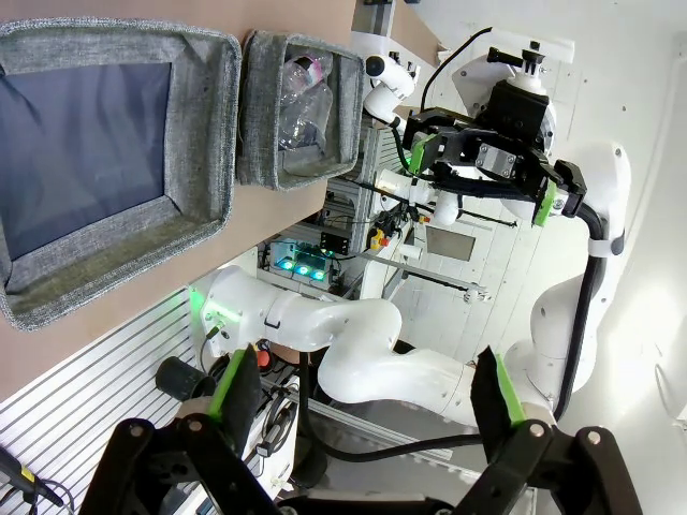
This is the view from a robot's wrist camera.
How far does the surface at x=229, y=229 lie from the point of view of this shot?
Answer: 57.6cm.
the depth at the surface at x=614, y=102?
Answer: 239.5cm.
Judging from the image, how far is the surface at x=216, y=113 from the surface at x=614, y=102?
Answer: 321.4cm.
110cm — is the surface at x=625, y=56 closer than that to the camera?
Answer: No.
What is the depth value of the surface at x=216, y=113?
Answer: 38.9cm.
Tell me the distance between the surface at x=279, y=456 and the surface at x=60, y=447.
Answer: 80.4cm.
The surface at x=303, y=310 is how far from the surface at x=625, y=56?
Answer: 319.6cm.
